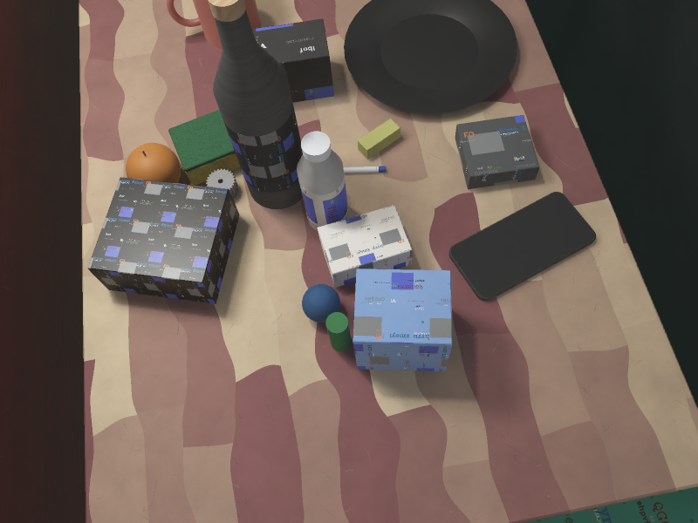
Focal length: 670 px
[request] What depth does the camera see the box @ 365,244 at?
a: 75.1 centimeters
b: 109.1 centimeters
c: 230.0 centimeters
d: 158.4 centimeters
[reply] a
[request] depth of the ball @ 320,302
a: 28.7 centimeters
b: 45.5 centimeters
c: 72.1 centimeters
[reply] c
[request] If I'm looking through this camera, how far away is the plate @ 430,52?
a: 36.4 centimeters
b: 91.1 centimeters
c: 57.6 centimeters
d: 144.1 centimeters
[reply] b
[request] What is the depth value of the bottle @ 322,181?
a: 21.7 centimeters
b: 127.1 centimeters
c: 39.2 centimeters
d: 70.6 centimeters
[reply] d
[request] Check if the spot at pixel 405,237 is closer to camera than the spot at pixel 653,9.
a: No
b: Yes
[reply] b
